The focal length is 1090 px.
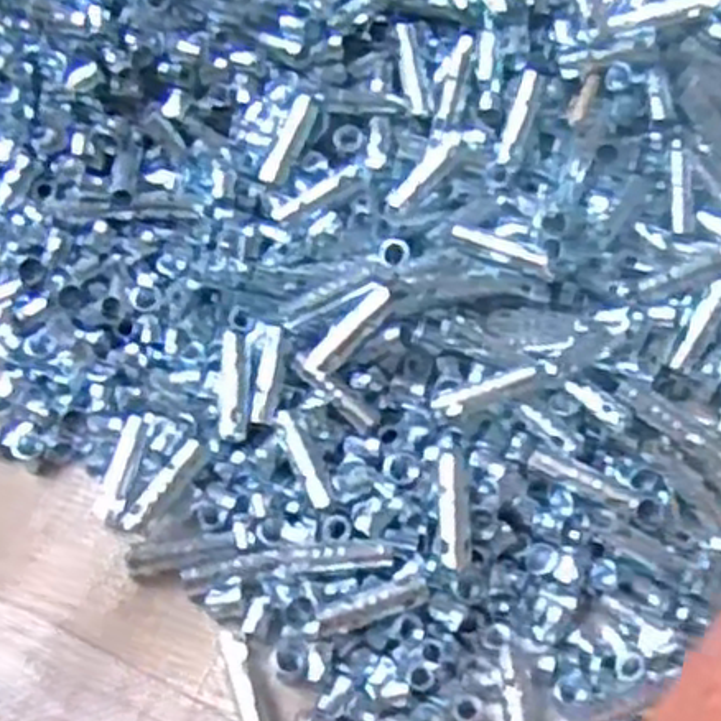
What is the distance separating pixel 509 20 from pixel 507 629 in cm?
24.7

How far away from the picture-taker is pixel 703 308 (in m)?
0.429

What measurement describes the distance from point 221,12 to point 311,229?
105mm

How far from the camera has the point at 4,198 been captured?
45.1 cm

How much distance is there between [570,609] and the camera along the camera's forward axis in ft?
1.229

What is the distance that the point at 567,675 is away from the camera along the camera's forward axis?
1.179 feet

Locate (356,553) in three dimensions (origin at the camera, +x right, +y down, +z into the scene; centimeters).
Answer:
(-0.1, 6.7, 37.8)

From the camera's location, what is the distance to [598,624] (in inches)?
14.71

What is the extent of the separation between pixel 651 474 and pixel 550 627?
0.069m

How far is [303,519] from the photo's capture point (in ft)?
1.296

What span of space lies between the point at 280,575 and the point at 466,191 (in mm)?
176

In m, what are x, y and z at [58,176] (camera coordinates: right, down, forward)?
(-0.126, -0.076, 0.449)

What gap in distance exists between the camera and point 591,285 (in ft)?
1.450

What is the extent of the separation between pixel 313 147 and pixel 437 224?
6.4 cm

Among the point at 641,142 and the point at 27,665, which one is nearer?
the point at 27,665

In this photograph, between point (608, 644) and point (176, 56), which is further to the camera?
point (176, 56)

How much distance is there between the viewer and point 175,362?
1.404ft

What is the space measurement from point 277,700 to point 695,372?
0.203 meters

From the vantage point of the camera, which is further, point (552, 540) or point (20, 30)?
point (20, 30)

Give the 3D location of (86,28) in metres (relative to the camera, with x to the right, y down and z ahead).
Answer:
(-0.115, -0.139, 0.450)

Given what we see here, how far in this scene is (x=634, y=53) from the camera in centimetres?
44.0
